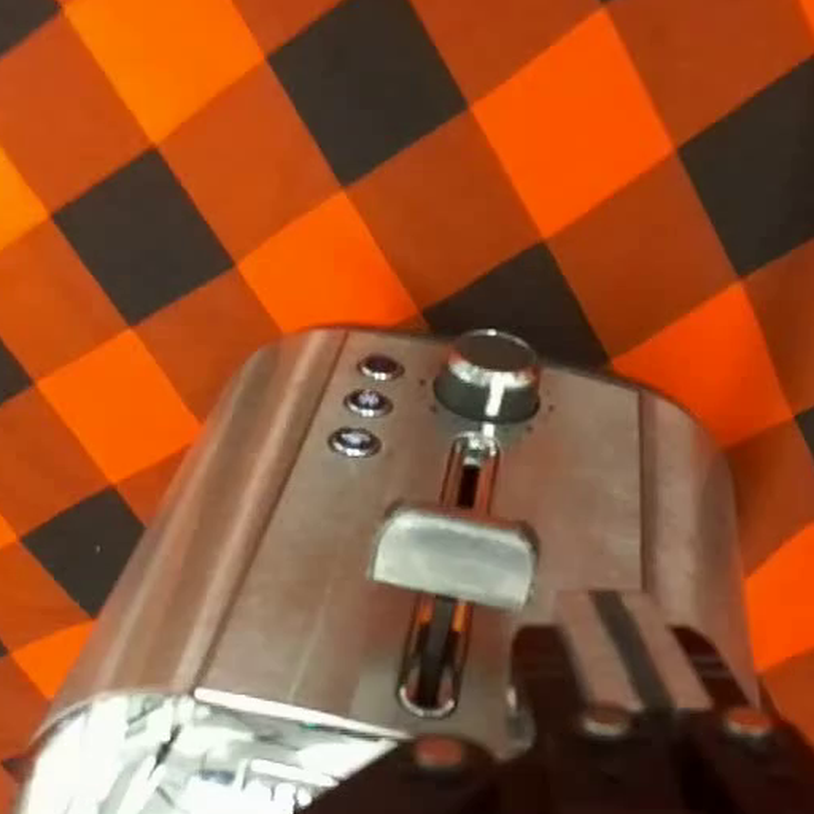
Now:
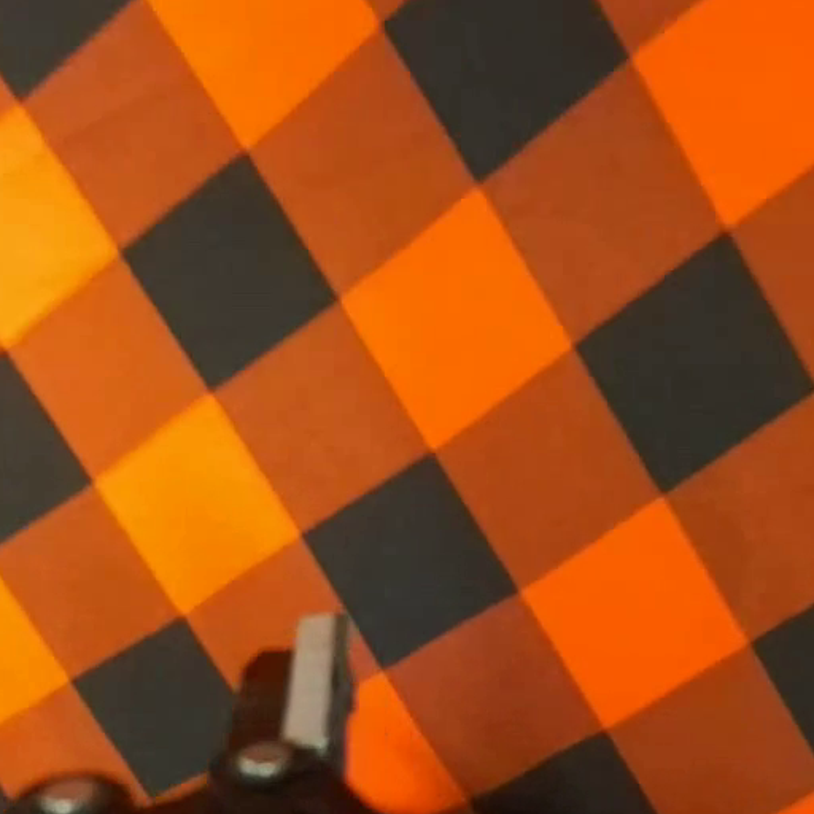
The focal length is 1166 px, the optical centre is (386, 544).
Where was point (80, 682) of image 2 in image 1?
[60, 217]
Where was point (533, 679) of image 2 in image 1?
[480, 195]
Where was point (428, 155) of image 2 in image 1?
out of view
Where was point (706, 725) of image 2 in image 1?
[633, 233]
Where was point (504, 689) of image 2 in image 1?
[454, 205]
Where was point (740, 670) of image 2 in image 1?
[666, 176]
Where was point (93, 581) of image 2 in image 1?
[66, 110]
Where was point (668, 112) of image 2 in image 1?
out of view
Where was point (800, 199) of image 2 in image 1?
out of view
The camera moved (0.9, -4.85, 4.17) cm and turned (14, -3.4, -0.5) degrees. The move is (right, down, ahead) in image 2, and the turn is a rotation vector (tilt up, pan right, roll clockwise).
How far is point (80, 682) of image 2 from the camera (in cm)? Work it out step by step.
In image 1: (60, 217)
Lens distortion: small
Without the rotation = (60, 217) rotated by (-14, 3.4, 0.5) degrees = (146, 510)
Disparity in y = 510 - 682 = -172 px
Pixels from centre = 510 - 544 = -34 px
Depth = (focal length * move down - pixels from centre * move ahead) / disparity = (1166 * (-4.85) - (-34) * 4.17) / (-172) = (-5655.1 - (-141.78)) / (-172) = -5513.32 / (-172) = 32.1 cm
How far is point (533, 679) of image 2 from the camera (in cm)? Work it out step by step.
In image 1: (480, 195)
Lens distortion: small
Without the rotation = (480, 195) rotated by (-14, 3.4, 0.5) degrees = (547, 490)
Disparity in y = 490 - 679 = -189 px
Pixels from centre = 490 - 544 = -54 px
Depth = (focal length * move down - pixels from centre * move ahead) / disparity = (1166 * (-4.85) - (-54) * 4.17) / (-189) = (-5655.1 - (-225.18)) / (-189) = -5429.92 / (-189) = 28.7 cm
